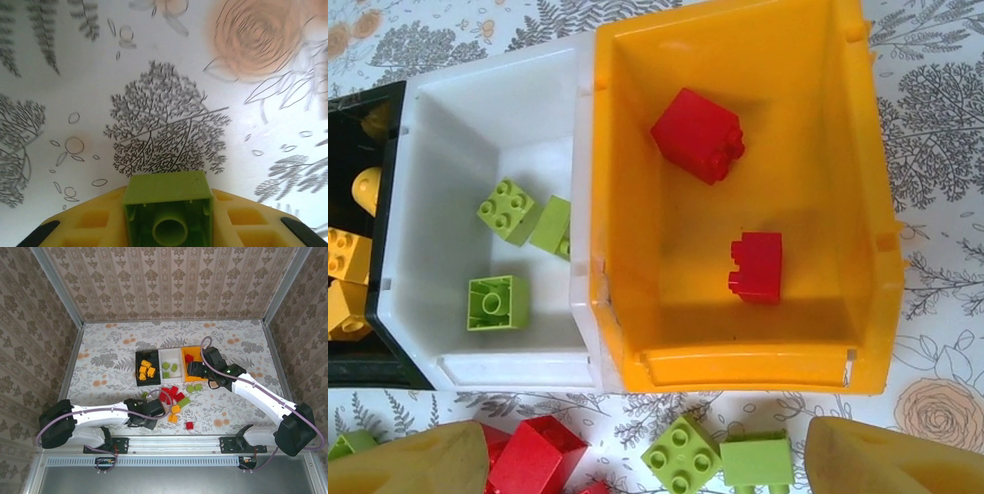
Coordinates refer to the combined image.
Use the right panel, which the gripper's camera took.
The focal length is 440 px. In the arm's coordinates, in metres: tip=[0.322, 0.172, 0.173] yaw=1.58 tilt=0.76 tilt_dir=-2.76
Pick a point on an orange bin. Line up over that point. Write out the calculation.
Orange bin: at (660, 273)
Spot straight below the gripper: (739, 407)
Offset right in the picture ~ -0.039 m
Offset up in the picture ~ 0.075 m
Picture right, in the arm's axes = (cos(yaw), sin(yaw)) = (cos(1.58), sin(1.58)) = (-0.009, 1.000)
Picture up, in the arm's axes = (-sin(yaw), cos(yaw)) = (-1.000, -0.009)
Move = offset right * picture right + offset up * picture up = -0.039 * (-0.009, 1.000) + 0.075 * (-1.000, -0.009) = (-0.075, -0.040) m
Goal = tip + move = (0.322, 0.172) + (-0.075, -0.040) = (0.247, 0.132) m
Length of the move = sqrt((-0.075)**2 + (-0.040)**2) = 0.085 m
Lined up before moving (within 0.02 m)? 0.085 >= 0.02, so no
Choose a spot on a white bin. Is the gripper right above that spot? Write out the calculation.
White bin: at (447, 147)
Spot straight below the gripper: (739, 407)
Offset right in the picture ~ -0.159 m
Offset up in the picture ~ 0.154 m
Picture right, in the arm's axes = (cos(yaw), sin(yaw)) = (cos(1.58), sin(1.58)) = (-0.009, 1.000)
Picture up, in the arm's axes = (-sin(yaw), cos(yaw)) = (-1.000, -0.009)
Move = offset right * picture right + offset up * picture up = -0.159 * (-0.009, 1.000) + 0.154 * (-1.000, -0.009) = (-0.153, -0.160) m
Goal = tip + move = (0.322, 0.172) + (-0.153, -0.160) = (0.169, 0.012) m
Length of the move = sqrt((-0.153)**2 + (-0.160)**2) = 0.221 m
Lined up (within 0.02 m)? 0.221 >= 0.02, so no
